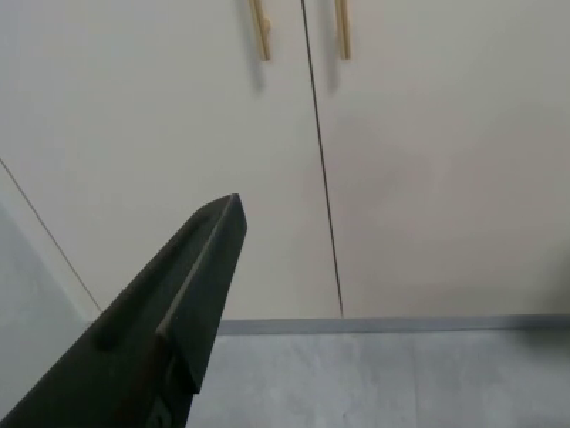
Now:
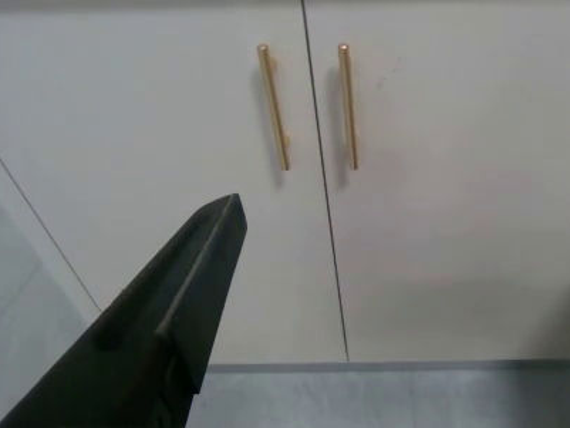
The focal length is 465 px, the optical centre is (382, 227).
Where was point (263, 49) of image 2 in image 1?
out of view
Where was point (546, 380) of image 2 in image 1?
[559, 341]
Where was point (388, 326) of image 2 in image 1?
[386, 272]
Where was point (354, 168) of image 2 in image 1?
[346, 60]
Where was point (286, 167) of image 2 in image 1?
[266, 56]
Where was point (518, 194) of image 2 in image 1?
[533, 101]
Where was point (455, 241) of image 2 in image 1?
[461, 163]
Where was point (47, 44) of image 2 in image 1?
out of view
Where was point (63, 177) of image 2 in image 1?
[11, 77]
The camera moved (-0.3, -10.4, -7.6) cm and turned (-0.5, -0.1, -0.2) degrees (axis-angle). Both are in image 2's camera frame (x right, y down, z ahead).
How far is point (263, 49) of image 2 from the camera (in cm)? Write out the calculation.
Same point in image 1: out of view, so can't triangulate
Depth by eye ≈ 46.0 cm
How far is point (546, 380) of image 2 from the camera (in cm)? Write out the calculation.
Same point in image 1: (559, 341)
Lens distortion: small
Corrected for the turn = (559, 341) rotated by (0.5, 0.1, 0.2) degrees = (559, 337)
Shift in y = 337 - 380 = -43 px
Pixels from centre = 337 - 227 = 110 px
Depth = (focal length · move down - pixels from centre · move ahead) / shift = (465 · (-10.4) - 110 · (-7.6)) / (-43) = (-4836 - (-836)) / (-43) = -4000 / (-43) = 93.0 cm
